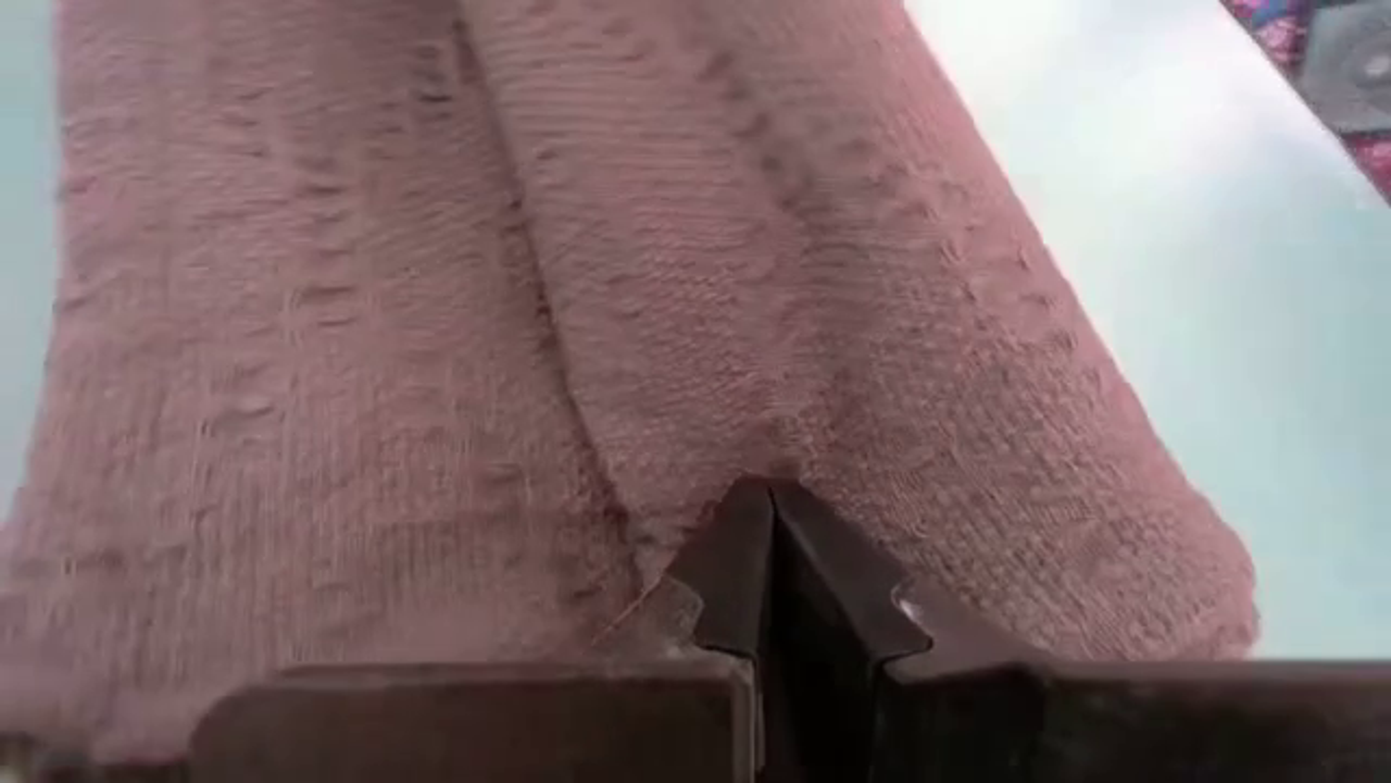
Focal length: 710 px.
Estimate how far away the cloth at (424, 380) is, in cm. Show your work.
Physical size ≈ 16.5 cm
Edge pixels: (46, 380), (1122, 380)
Size in the image = 1122 − 46 = 1076 px
Distance = focal length × physical size / size in the image = 710 × 16.5 / 1076 = 10.9 cm
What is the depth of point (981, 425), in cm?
10.3
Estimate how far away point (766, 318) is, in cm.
11.2
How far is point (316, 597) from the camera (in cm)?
10.1
